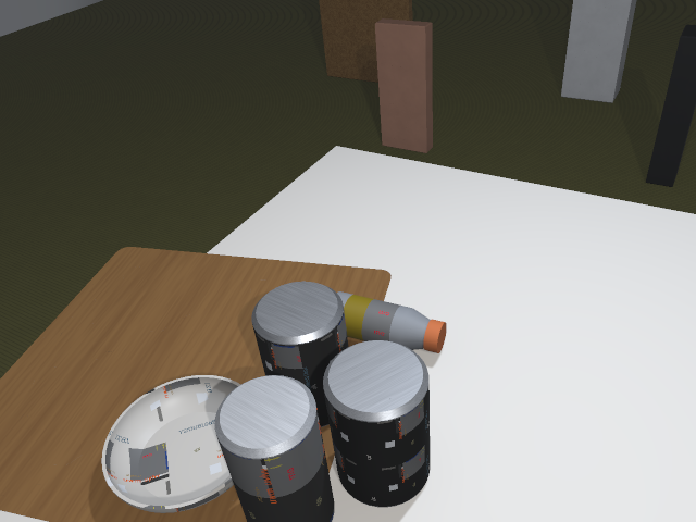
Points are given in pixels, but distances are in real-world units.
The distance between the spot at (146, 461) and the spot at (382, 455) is 21.2 cm.
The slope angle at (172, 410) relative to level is 38 degrees.
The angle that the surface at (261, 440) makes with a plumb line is 90 degrees.
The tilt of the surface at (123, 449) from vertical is 43 degrees.
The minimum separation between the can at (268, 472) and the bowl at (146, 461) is 0.6 cm.
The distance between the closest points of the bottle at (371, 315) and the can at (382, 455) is 8.0 cm.
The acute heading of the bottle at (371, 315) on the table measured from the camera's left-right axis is 25 degrees.
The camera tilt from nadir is 53 degrees.
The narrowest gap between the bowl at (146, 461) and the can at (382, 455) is 5.9 cm.
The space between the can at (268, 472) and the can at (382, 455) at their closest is 1.0 cm.
